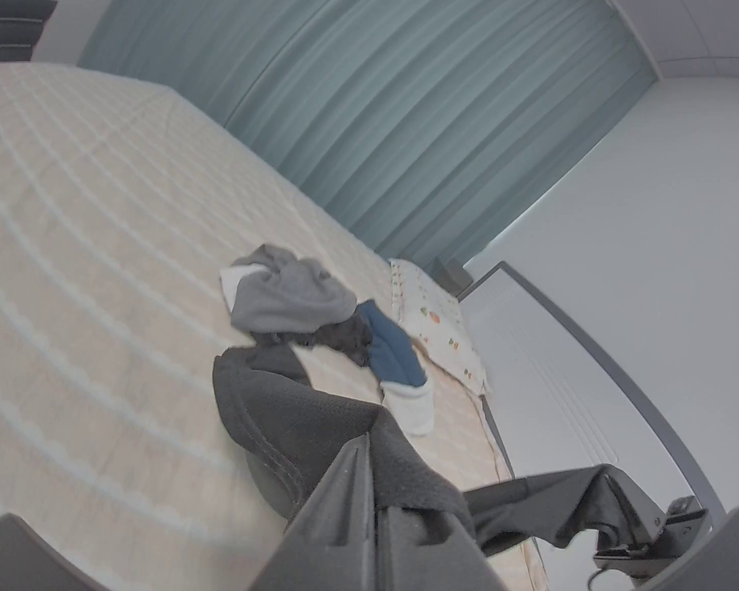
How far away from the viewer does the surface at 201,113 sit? About 39.1 inches from the camera.
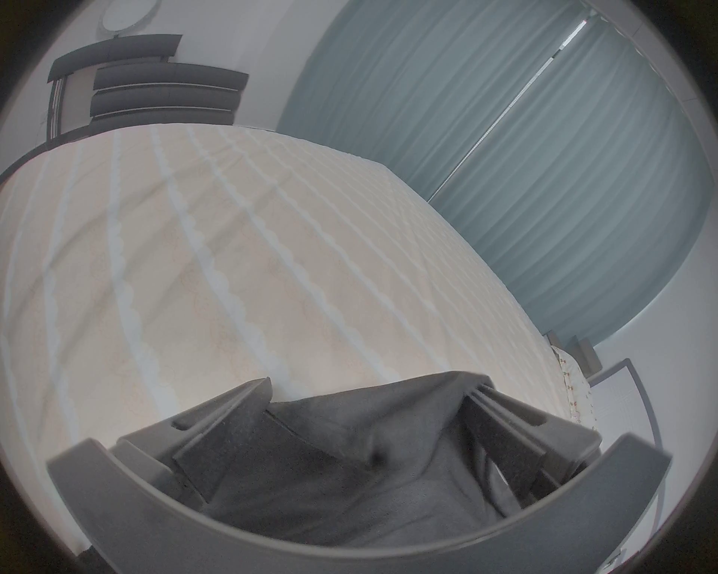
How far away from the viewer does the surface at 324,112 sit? About 49.5 inches from the camera.
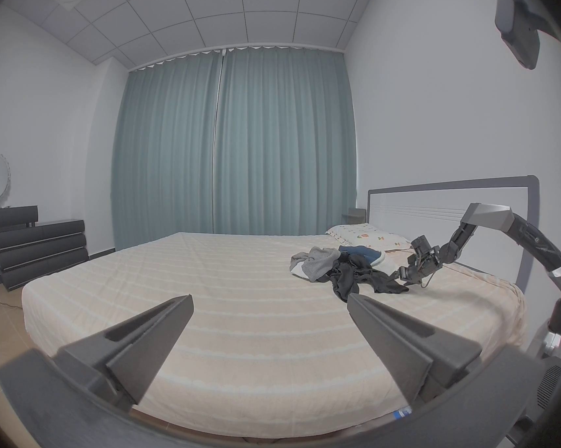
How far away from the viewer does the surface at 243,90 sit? About 66.6 inches from the camera.
